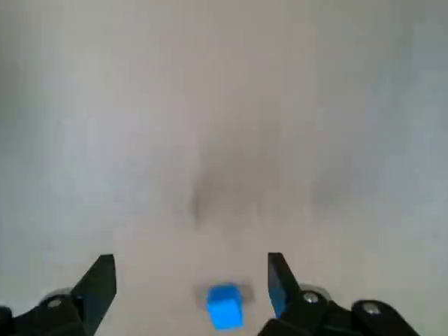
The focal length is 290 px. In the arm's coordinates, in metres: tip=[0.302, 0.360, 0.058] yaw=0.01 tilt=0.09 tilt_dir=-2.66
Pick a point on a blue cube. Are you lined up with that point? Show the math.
Blue cube: pixel (225, 298)
Where the gripper would land: (204, 219)
Error right in the image ≈ 0.014 m
Error up in the image ≈ -0.057 m
Image right, in the arm's axes = (cos(yaw), sin(yaw)) = (cos(0.01), sin(0.01)) = (1.000, 0.010)
Image up, in the arm's axes = (-sin(yaw), cos(yaw)) = (-0.010, 1.000)
Move = error right × image right + error up × image up = 0.014 × (1.000, 0.010) + (-0.057) × (-0.010, 1.000) = (0.015, -0.057) m
Goal = tip + move = (0.302, 0.360) + (0.015, -0.057) = (0.317, 0.303) m
Distance to move = √(0.015² + (-0.057)²) = 0.059 m
Lined up (within 0.02 m)? 0.059 ≥ 0.02, so no
